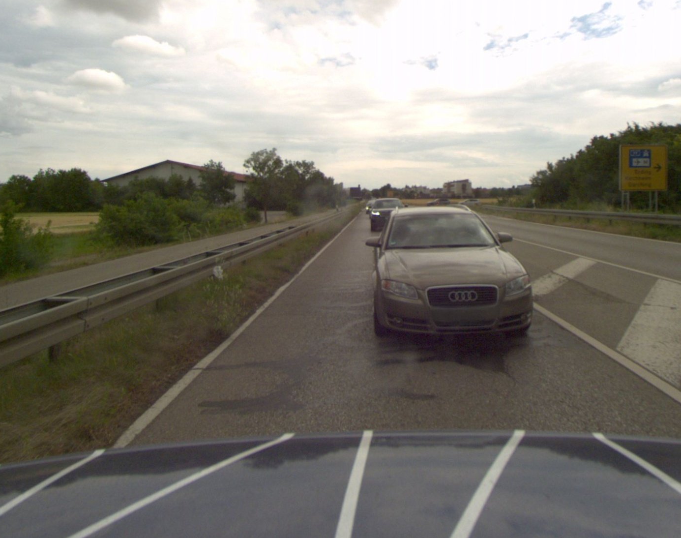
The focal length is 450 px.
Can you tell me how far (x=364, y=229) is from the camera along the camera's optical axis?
25.2m

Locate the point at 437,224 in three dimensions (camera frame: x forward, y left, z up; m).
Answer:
(6.07, -1.36, 0.62)

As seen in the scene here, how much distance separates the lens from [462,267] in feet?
16.8

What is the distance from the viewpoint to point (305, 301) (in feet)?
25.7

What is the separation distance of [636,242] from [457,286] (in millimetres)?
12720

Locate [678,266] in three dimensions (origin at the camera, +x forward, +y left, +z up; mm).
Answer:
(9484, -7470, 68)

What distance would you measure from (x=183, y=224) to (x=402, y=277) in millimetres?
21895

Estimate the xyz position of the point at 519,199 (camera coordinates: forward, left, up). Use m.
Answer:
(40.13, -16.82, 6.45)

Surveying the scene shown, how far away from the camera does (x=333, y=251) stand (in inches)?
601

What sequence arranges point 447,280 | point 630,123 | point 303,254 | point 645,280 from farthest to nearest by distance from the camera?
point 630,123
point 303,254
point 645,280
point 447,280

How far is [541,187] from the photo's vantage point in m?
45.9

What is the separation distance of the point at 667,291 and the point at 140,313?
25.7 feet

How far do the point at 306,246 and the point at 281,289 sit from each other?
625 centimetres

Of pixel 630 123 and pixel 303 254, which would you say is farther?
pixel 630 123

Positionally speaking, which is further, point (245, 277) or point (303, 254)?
point (303, 254)

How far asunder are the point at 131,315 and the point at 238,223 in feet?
85.5

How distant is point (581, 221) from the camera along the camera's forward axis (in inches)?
804

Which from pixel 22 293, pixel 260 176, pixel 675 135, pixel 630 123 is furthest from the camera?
pixel 260 176

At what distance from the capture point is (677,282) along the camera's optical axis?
790 cm

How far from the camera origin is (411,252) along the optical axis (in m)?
6.80

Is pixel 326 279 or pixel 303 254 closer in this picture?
pixel 326 279

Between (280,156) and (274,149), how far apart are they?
898mm

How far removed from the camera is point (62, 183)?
77603 mm
